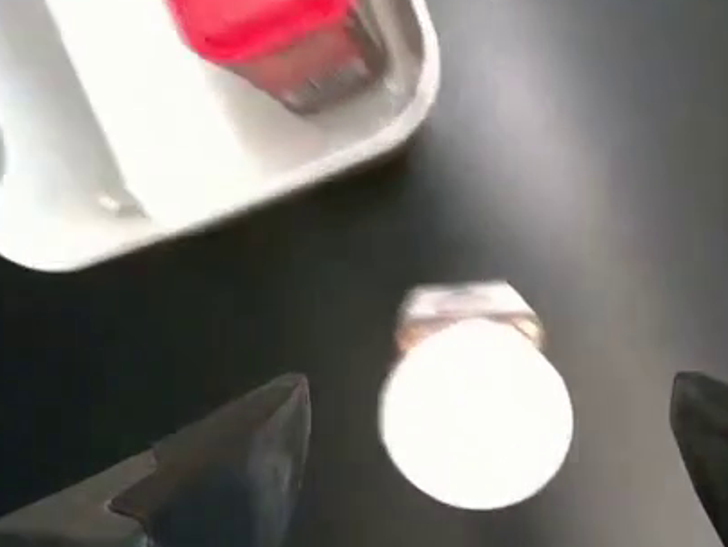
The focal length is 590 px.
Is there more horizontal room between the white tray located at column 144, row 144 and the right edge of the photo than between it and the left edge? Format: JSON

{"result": "yes"}

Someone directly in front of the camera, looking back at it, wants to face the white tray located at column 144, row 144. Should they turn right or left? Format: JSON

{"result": "right"}

